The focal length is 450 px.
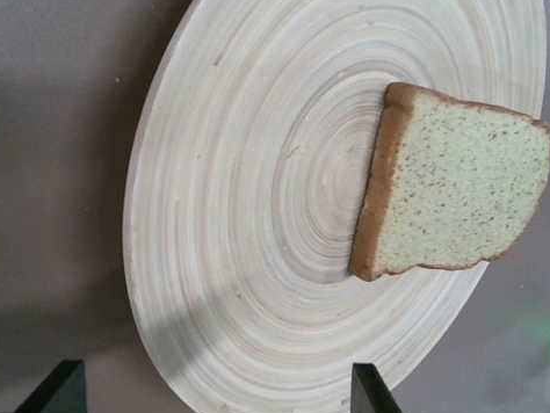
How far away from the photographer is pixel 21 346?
0.179m

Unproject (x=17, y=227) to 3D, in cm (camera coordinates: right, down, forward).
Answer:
(-9.7, 0.8, 16.3)

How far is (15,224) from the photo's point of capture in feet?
0.533

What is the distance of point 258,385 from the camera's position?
238 mm

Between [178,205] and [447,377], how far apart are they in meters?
0.433

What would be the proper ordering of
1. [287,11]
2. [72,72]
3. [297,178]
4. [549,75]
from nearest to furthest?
[72,72] → [287,11] → [297,178] → [549,75]

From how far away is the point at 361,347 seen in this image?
302 mm

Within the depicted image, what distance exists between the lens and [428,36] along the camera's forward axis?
253 mm

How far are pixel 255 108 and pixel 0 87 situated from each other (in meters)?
0.097

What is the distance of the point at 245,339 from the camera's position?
22.9cm

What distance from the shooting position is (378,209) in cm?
26.6

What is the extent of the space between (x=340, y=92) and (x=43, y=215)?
152 mm

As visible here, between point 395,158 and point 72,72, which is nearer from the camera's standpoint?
point 72,72

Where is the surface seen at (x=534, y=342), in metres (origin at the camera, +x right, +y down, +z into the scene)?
(0.374, 0.197, 0.670)

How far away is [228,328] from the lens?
8.58 inches

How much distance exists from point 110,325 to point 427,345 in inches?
9.07

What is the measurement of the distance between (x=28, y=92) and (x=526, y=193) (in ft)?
1.005

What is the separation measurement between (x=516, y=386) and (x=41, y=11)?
0.774m

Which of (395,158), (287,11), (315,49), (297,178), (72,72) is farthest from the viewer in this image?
(395,158)

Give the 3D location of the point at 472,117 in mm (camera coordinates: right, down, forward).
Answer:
(116, -52, 270)

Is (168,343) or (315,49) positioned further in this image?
(315,49)

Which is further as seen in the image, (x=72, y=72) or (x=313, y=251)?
(x=313, y=251)

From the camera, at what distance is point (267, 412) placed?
242mm
